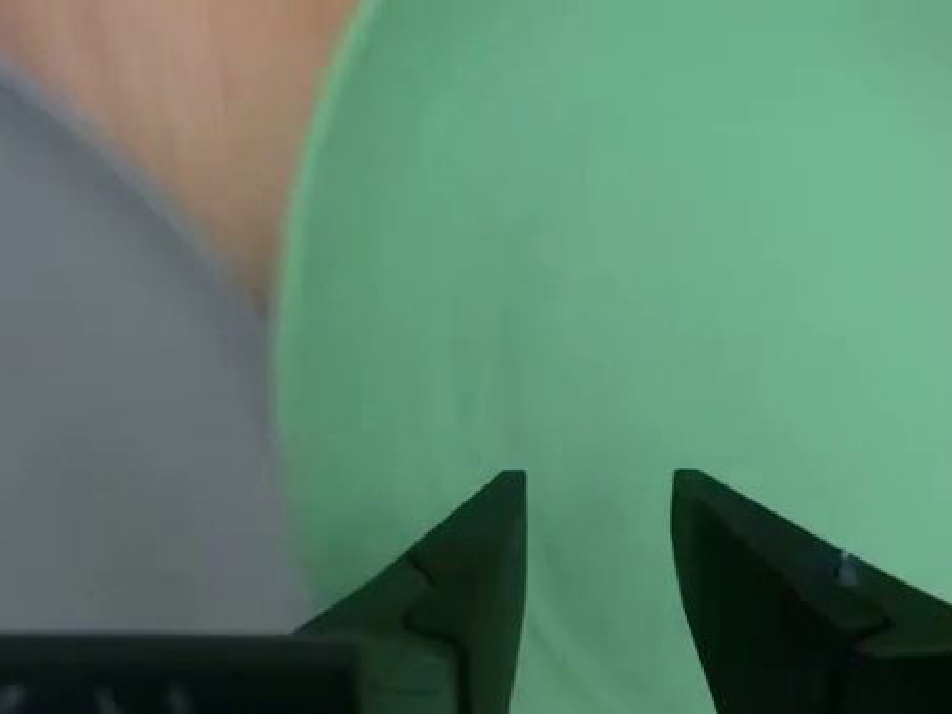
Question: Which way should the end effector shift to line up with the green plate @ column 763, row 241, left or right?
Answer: right

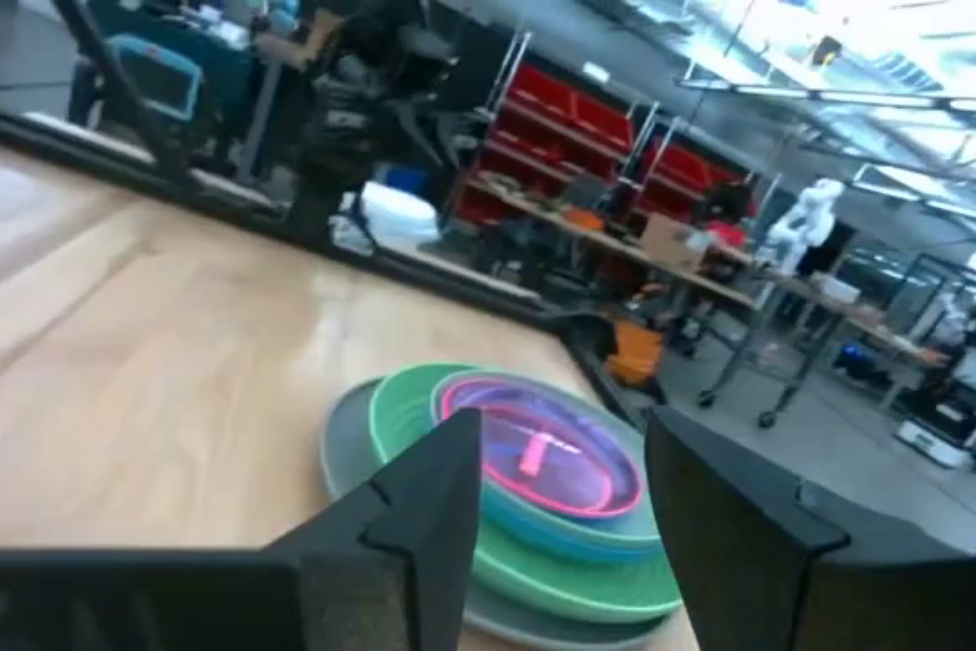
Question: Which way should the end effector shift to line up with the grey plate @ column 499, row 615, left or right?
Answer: left

